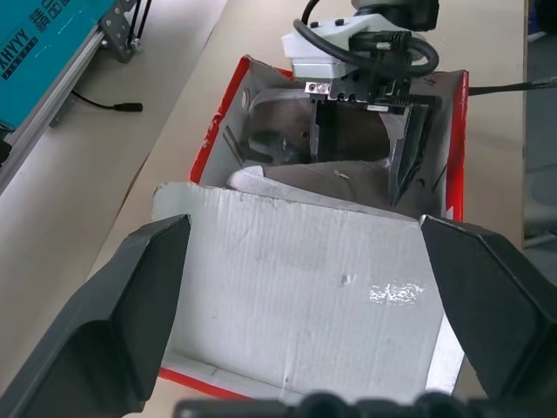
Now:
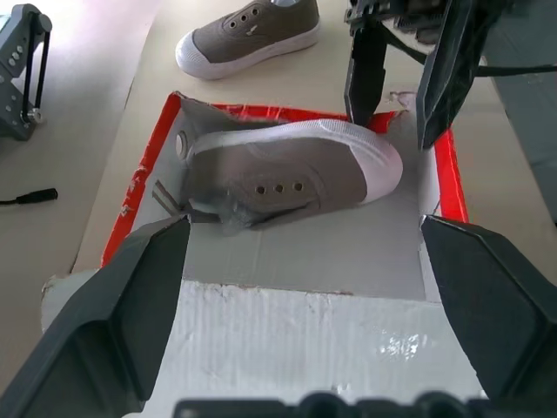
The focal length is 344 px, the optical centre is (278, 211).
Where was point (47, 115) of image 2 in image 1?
[145, 45]
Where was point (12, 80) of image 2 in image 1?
[124, 13]
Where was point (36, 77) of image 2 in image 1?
[142, 13]
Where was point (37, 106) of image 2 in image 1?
[139, 37]
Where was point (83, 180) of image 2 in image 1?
[162, 101]
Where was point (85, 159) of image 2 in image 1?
[167, 85]
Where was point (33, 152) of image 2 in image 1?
[130, 73]
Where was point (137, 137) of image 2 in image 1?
[209, 74]
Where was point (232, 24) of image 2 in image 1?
out of view
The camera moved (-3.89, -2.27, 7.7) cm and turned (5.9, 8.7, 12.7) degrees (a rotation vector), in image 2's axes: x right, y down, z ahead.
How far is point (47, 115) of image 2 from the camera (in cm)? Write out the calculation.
Same point in image 1: (145, 45)
Lens distortion: small
Without the rotation = (145, 45) rotated by (-5.9, -8.7, -12.7) degrees = (56, 115)
Parallax in x = 56 - 47 = 9 px, too small to triangulate
Estimated depth ≈ 37.8 cm
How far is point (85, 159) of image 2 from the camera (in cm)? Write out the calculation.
Same point in image 1: (167, 85)
Lens distortion: small
Without the rotation = (167, 85) rotated by (-5.9, -8.7, -12.7) degrees = (88, 151)
Parallax in y = 151 - 159 = -8 px, too small to triangulate
Estimated depth ≈ 34.0 cm
